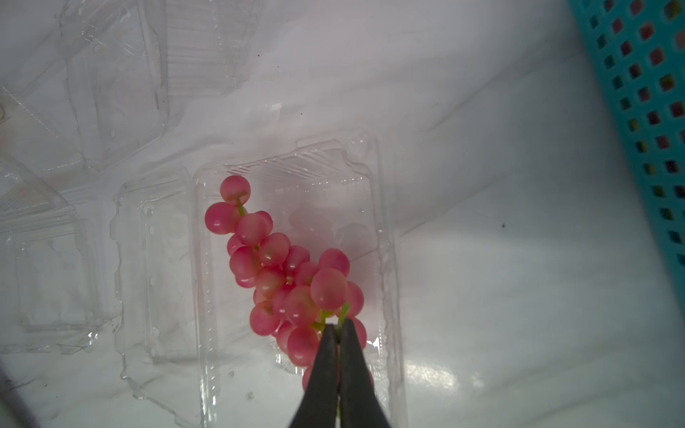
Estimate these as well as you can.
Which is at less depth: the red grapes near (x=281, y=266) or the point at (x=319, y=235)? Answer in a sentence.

The red grapes near (x=281, y=266) are closer.

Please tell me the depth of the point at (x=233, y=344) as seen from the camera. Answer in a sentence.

It's about 20.6 cm away.

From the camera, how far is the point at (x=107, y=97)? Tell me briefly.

Looks like 25.3 cm.

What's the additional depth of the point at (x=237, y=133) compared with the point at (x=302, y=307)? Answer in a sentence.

I'd say 8.9 cm.

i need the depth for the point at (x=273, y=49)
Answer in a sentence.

The depth is 20.0 cm.

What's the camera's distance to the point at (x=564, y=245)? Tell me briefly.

14.5 cm.

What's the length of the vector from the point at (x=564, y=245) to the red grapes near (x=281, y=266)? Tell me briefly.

About 17.1 cm.

